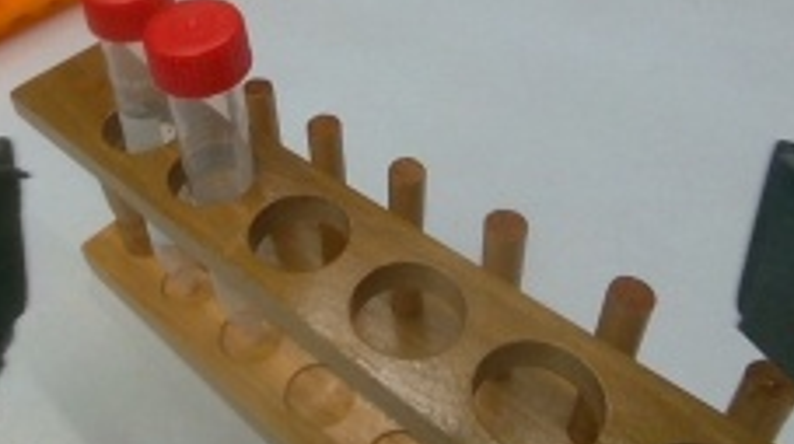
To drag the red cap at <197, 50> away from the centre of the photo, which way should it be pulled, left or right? left
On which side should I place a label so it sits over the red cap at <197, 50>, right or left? left
